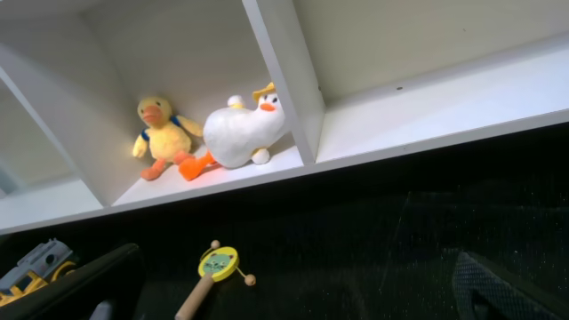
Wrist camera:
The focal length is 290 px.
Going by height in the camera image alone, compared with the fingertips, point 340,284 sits lower.
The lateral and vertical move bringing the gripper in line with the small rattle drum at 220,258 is 0.08 m to the left and 0.20 m down.
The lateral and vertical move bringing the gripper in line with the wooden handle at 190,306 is 0.10 m to the left and 0.20 m down.
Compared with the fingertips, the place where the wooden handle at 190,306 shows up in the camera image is lower.
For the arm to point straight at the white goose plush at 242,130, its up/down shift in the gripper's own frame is 0.06 m down.
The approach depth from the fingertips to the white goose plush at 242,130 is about 0.25 m.
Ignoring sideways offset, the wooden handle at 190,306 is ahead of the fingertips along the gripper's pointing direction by 0.12 m.
